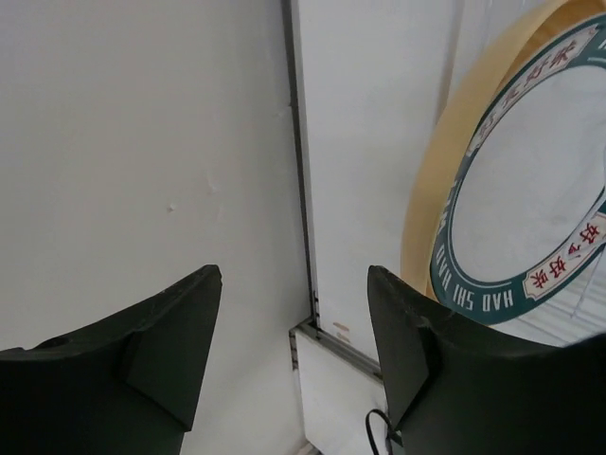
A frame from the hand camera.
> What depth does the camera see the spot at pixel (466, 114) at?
5.7 inches
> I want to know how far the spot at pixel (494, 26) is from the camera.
11.1 inches
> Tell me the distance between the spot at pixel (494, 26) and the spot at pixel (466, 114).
7.6 inches
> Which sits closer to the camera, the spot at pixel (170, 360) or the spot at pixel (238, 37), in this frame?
The spot at pixel (170, 360)
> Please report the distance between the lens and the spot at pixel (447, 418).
2.7 inches
